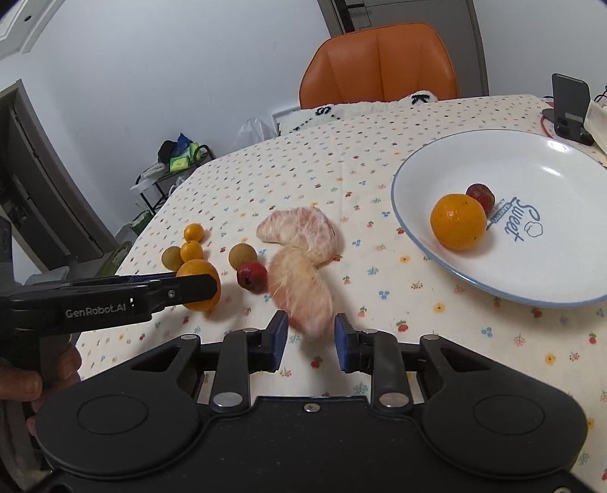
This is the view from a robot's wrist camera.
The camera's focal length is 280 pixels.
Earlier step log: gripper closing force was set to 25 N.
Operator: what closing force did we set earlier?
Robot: The gripper closing force was set to 25 N.
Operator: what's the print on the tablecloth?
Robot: It has small colorful flowers and fruit-like motifs scattered on a cream background.
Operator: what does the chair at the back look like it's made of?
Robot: Leather or faux leather
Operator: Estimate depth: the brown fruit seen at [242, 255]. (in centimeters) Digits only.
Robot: 23.9
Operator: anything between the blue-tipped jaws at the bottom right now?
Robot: No, they're open and empty
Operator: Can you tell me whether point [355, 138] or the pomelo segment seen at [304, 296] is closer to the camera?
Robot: pomelo segment seen at [304, 296]
